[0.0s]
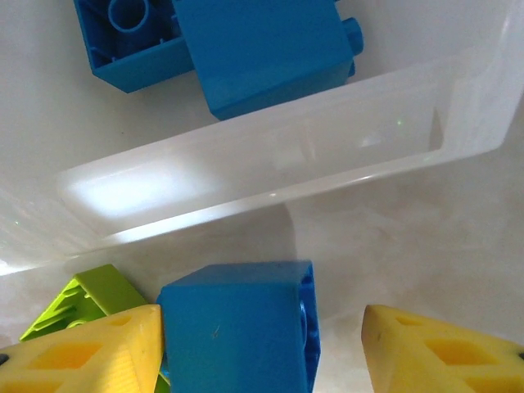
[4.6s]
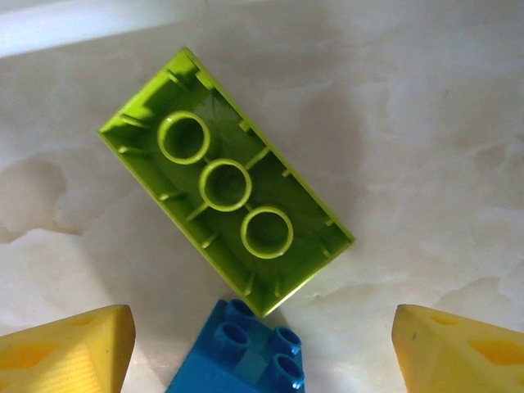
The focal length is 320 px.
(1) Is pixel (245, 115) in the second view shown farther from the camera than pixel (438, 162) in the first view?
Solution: nope
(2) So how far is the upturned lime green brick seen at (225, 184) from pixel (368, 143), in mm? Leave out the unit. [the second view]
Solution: 45
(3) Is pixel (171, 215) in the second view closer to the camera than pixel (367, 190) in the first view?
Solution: yep
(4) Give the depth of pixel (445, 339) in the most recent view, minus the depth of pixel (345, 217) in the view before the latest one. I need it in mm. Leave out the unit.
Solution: -41
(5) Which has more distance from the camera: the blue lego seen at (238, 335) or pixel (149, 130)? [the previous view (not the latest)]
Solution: pixel (149, 130)
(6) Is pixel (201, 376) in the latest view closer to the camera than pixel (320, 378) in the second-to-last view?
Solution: yep
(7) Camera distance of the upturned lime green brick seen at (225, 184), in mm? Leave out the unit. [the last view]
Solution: 97
